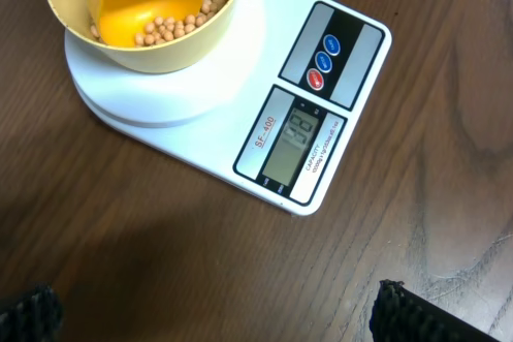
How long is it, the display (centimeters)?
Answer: approximately 5 cm
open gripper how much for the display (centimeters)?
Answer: approximately 2 cm
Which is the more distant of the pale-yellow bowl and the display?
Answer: the display
